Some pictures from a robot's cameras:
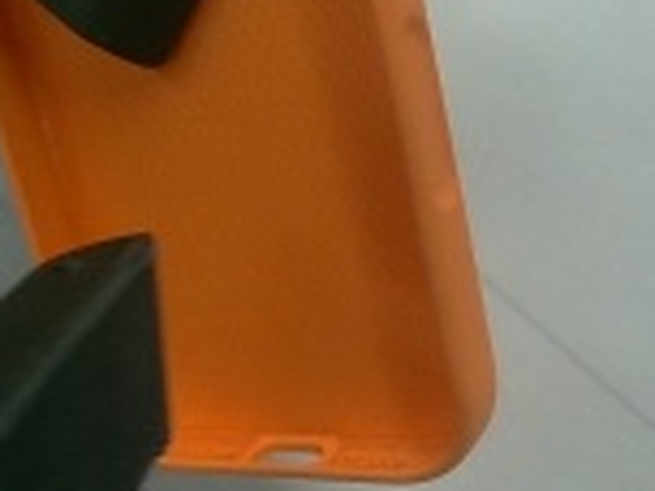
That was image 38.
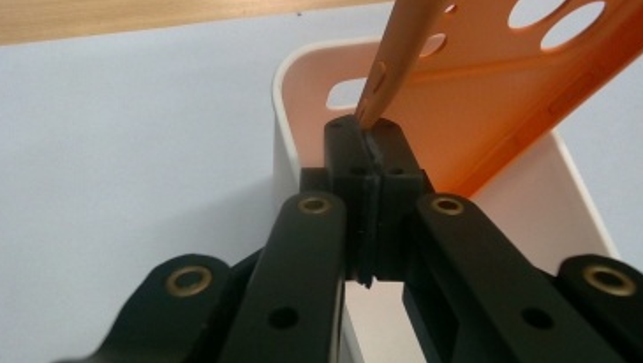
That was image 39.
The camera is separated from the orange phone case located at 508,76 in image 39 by 11.7 centimeters.
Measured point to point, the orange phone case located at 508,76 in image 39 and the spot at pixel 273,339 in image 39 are 10.7 centimeters apart.
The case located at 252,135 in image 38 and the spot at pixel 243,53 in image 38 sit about 1.2 centimeters from each other.
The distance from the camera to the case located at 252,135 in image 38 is 14.3 centimeters.
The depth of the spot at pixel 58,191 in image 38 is 16.3 centimeters.
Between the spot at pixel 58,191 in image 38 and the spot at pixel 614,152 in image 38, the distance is 17.4 centimeters.
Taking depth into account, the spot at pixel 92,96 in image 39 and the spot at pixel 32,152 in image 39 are 4.1 centimeters apart.
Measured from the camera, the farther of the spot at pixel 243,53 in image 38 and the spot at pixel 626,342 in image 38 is the spot at pixel 626,342 in image 38.
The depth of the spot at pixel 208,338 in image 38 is 16.2 centimeters.
